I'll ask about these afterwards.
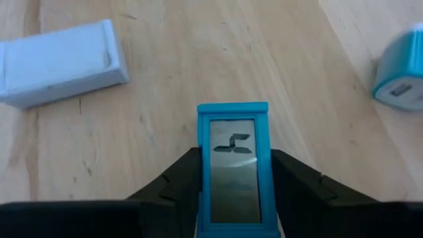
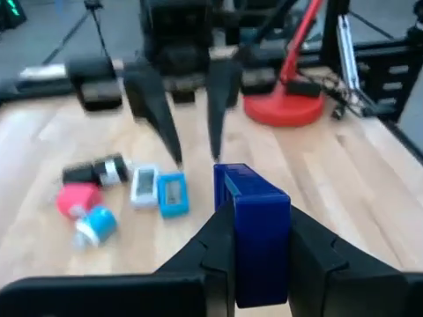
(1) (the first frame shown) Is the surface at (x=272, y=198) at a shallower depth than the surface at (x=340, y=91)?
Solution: yes
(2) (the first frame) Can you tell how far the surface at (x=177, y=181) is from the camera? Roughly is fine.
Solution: The depth is 0.07 m.
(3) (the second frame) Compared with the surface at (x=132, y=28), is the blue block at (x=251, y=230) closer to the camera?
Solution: yes
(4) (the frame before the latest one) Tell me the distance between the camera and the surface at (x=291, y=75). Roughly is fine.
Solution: The surface at (x=291, y=75) sits about 0.11 m away.
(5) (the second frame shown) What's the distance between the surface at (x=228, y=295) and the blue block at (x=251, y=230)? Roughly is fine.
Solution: It comes to 0.02 m.
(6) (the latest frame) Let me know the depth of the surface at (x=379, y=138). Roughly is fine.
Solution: 0.43 m from the camera.
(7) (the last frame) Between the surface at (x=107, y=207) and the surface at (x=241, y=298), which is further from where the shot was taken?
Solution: The surface at (x=107, y=207) is deeper.
